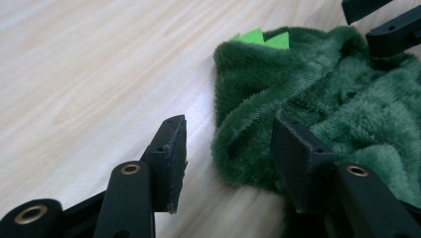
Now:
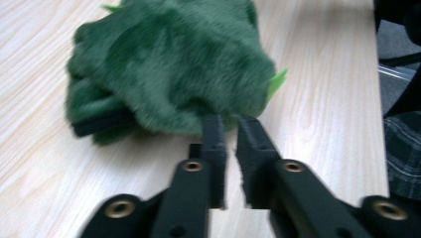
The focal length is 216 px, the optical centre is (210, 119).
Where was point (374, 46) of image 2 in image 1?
out of view
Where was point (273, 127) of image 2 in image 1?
out of view
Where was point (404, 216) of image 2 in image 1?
on the gripper
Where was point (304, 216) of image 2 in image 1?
on the gripper
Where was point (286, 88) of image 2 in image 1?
out of view
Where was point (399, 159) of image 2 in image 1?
out of view
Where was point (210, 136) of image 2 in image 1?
on the gripper
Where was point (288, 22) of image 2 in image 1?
out of view
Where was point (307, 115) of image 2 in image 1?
out of view
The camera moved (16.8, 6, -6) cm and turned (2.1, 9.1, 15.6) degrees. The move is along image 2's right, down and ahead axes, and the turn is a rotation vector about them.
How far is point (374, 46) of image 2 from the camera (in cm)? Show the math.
In image 1: out of view, so can't triangulate
Depth ≈ 25.8 cm
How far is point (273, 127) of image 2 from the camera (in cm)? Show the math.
In image 1: out of view, so can't triangulate
Depth ≈ 18.9 cm
